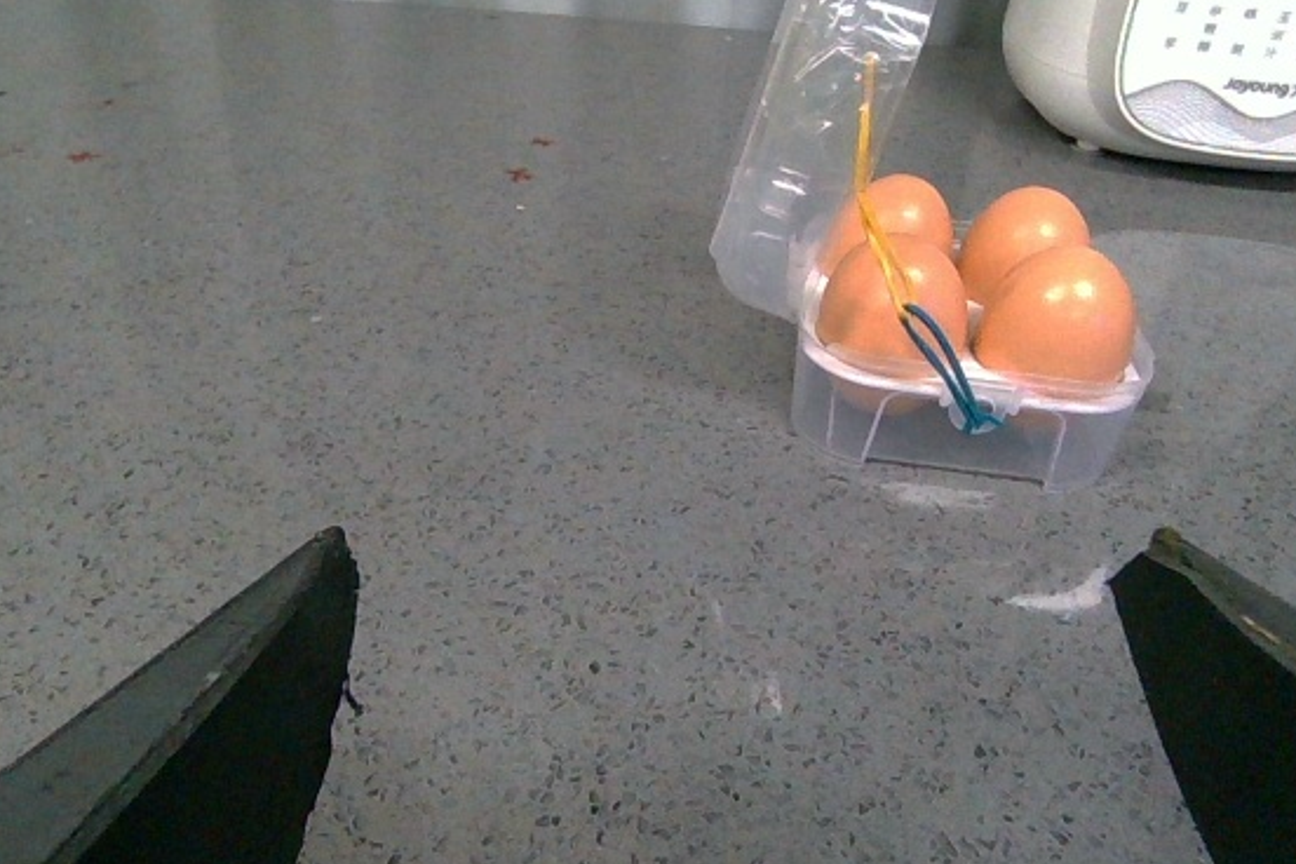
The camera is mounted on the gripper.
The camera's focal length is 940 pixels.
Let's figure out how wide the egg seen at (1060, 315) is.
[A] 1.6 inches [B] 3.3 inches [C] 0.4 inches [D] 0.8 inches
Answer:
[A] 1.6 inches
